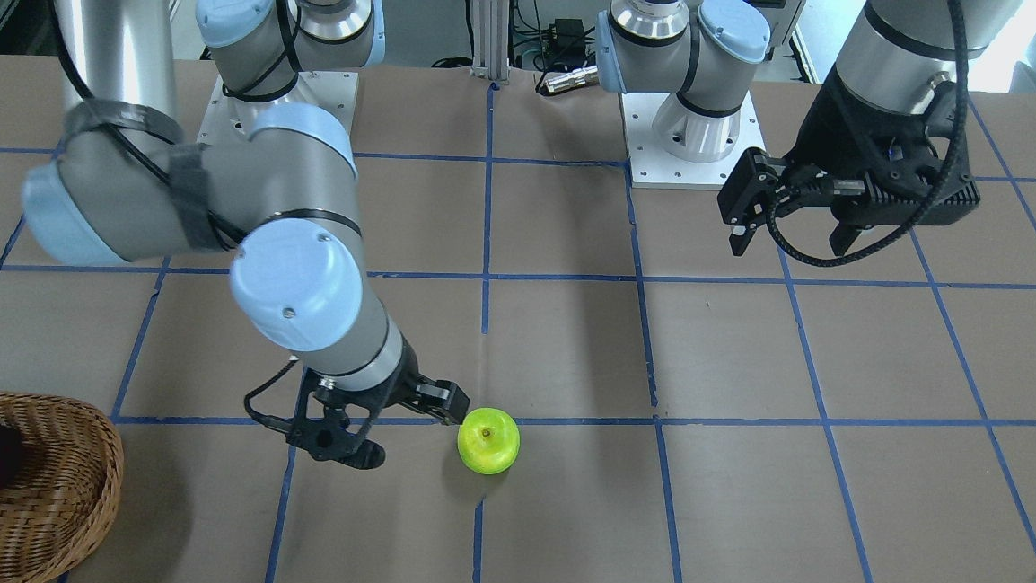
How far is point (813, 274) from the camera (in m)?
1.000
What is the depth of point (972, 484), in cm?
84.0
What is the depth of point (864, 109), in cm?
39.5
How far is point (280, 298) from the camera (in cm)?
38.8
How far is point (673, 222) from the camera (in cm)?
104.3
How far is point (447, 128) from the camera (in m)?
1.126
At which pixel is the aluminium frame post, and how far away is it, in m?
(490, 18), 1.090 m
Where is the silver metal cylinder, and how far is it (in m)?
(576, 77), 1.179 m
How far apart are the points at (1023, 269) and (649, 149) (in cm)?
64.7
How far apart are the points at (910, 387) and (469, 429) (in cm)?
64.3
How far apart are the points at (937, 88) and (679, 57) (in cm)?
63.1
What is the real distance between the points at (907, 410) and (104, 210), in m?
0.970
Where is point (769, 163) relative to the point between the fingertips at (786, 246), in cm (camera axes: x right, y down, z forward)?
-5.0, -4.9, -9.2
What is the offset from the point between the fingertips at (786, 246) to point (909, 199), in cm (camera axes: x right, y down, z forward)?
0.1, -0.4, -18.0
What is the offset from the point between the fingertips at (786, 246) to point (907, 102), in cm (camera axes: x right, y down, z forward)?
0.4, -6.5, -17.2
